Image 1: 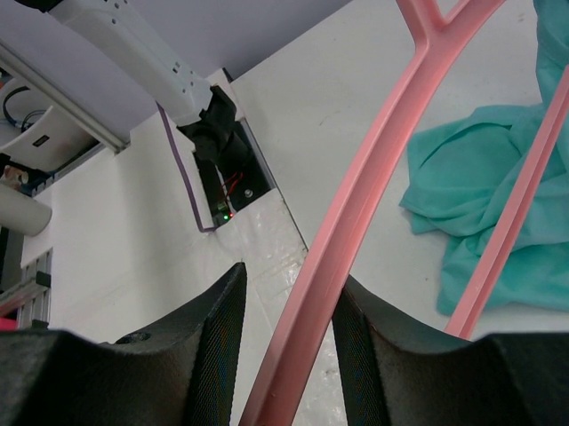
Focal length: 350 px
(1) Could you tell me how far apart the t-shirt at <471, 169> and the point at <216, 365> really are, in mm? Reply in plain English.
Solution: Close to 423 millimetres.
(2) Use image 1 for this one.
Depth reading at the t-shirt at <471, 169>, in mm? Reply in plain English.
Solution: Maybe 421 millimetres.
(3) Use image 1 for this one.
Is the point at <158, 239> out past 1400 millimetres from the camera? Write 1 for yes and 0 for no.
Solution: 0
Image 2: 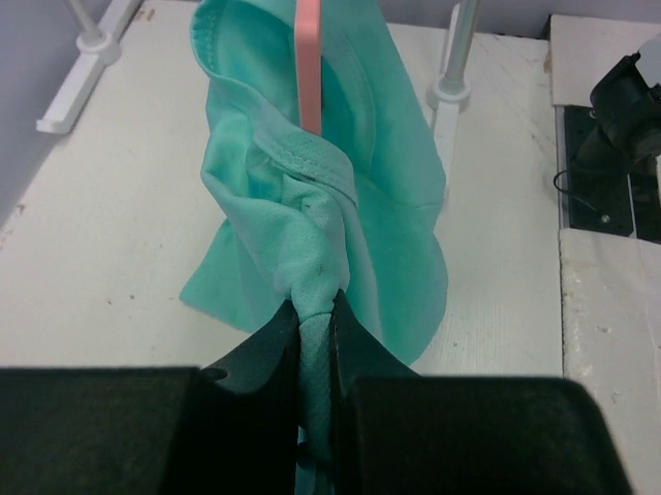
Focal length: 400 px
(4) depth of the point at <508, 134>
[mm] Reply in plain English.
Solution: That's 566 millimetres.
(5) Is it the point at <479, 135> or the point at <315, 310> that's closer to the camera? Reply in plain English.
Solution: The point at <315, 310> is the nearer one.
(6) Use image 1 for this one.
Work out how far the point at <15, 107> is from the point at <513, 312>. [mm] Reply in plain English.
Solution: Estimated: 1351 millimetres.
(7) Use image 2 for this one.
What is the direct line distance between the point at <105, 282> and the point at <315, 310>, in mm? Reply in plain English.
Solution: That's roughly 463 millimetres.
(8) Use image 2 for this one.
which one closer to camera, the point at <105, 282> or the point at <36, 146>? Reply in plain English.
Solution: That's the point at <105, 282>.
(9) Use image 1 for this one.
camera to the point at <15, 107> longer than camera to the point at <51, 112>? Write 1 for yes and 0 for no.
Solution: 1
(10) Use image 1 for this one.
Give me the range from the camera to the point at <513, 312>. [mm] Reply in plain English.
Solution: It's about 371 millimetres away.
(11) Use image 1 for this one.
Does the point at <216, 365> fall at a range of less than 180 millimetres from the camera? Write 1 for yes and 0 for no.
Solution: 1
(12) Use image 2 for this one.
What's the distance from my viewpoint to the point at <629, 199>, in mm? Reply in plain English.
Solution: About 505 millimetres.
